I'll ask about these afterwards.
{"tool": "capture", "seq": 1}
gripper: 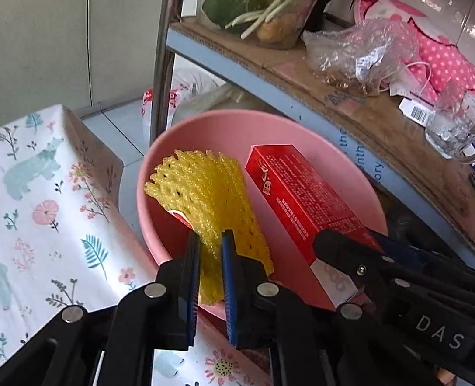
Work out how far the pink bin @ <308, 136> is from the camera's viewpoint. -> Maybe 29.2 cm.
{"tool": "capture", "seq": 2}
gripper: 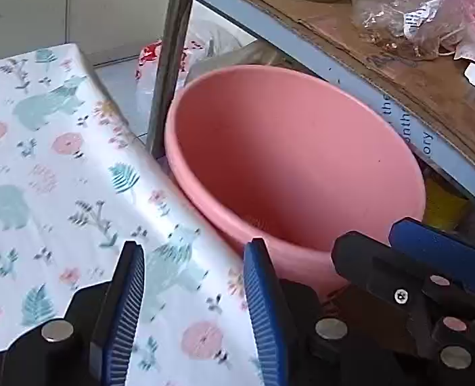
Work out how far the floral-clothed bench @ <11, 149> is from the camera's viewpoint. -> About 26.4 cm from the camera.
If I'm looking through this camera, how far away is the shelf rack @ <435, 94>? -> The camera is 40.0 cm from the shelf rack @ <435, 94>.
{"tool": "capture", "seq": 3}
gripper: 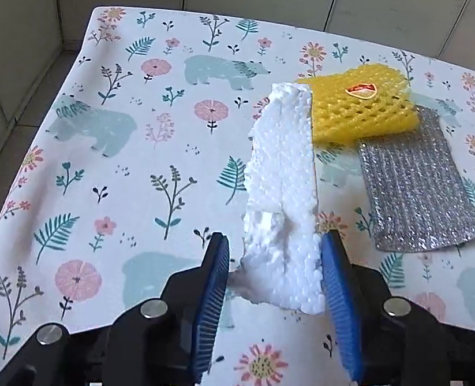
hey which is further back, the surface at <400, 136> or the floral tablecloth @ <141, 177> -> It's the surface at <400, 136>.
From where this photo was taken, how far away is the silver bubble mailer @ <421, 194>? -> Close to 20.4 cm.
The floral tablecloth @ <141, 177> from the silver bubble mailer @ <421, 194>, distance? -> Around 17.0 cm.
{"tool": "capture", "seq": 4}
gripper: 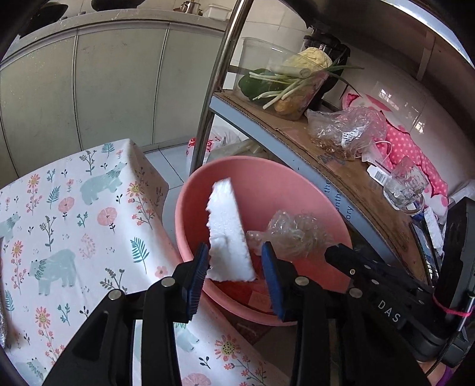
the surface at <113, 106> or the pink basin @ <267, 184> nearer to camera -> Looks like the pink basin @ <267, 184>.
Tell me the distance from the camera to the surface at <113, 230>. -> About 14.3 cm.
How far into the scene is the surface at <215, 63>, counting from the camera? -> 35.3 cm from the camera.
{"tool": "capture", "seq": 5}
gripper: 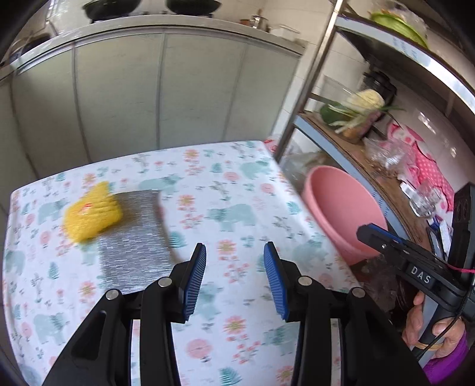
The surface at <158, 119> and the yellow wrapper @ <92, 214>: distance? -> That's roughly 78.5 cm.
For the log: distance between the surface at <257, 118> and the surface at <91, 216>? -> About 110.0 cm apart.
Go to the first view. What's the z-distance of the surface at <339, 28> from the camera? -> About 53.2 cm from the camera.
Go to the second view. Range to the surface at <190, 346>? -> The depth is 21.0 cm.
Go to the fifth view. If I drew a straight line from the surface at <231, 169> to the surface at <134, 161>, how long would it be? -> They're about 15.9 cm apart.
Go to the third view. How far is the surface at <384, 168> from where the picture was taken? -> The surface at <384, 168> sits about 21.1 cm away.
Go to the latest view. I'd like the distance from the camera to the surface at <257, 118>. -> 106.7 cm from the camera.
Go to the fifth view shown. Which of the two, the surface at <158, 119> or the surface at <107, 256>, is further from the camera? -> The surface at <158, 119> is deeper.
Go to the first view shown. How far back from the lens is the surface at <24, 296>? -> Looks like 12.1 cm.
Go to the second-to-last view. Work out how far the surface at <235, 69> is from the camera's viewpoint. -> Around 37.8 cm.
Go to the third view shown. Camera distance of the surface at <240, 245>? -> I'd estimate 18.0 cm.
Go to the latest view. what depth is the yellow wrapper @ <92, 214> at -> Around 15.5 cm.
